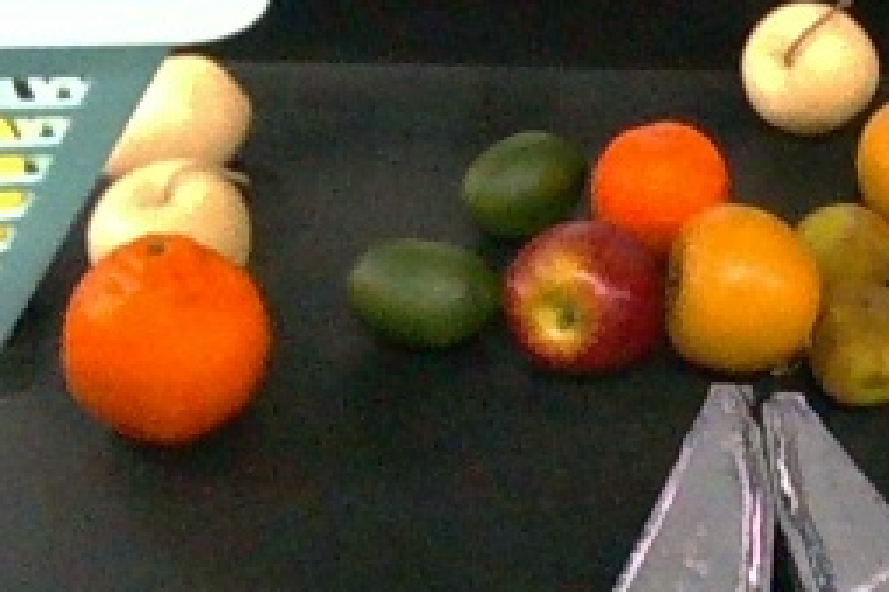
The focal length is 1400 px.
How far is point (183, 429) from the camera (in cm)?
64.9
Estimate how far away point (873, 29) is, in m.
0.956
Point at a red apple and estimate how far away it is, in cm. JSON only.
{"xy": [579, 278], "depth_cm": 68.6}
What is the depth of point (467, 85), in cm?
94.6
